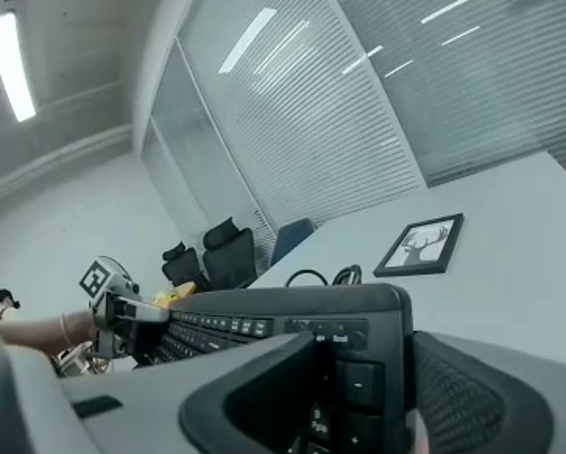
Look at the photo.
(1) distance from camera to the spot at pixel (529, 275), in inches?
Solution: 7.3 inches
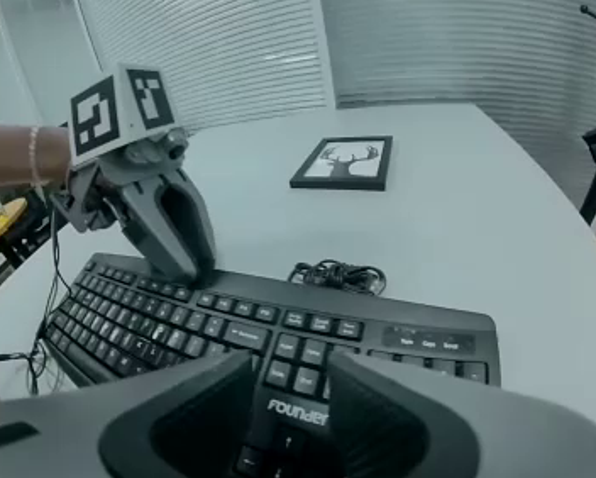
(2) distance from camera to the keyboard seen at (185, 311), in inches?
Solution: 8.0 inches
